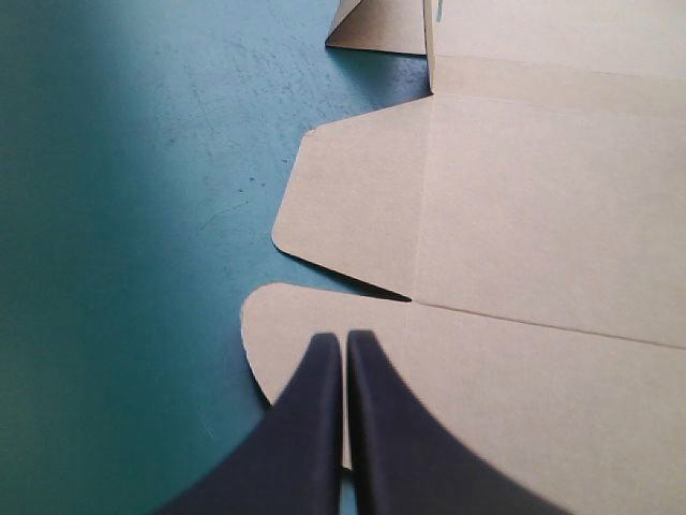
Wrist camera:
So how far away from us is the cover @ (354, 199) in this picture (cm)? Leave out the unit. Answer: 37.4
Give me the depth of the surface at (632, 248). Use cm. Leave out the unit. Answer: 34.3
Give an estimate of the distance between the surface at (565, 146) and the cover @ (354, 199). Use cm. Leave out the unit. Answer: 17.1
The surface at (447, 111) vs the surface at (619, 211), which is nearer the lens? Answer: surface at (619, 211)
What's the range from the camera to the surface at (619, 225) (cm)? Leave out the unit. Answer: 35.6
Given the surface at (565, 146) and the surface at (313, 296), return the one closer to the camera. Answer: surface at (313, 296)
